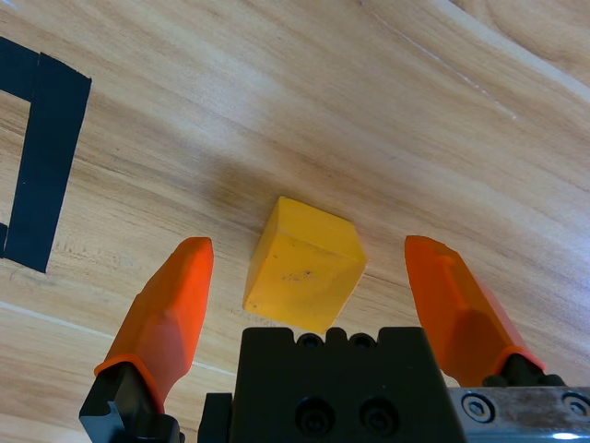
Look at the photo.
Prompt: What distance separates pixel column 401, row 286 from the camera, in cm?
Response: approx. 19.6 cm

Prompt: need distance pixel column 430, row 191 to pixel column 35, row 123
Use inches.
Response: approx. 6.9 in

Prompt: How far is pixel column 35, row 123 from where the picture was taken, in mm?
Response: approx. 149 mm

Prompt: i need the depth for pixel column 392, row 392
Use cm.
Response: approx. 6.8 cm

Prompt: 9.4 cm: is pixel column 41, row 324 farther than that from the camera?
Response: yes

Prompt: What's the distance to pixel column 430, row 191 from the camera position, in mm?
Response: approx. 172 mm

